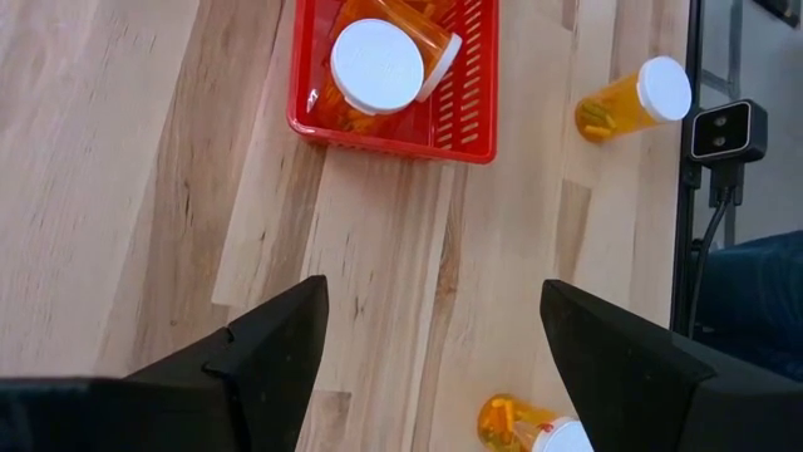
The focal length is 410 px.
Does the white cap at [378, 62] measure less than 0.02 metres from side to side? no
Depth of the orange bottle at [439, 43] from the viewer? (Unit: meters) As far as I can tell, the orange bottle at [439, 43] is 0.233 metres from the camera.
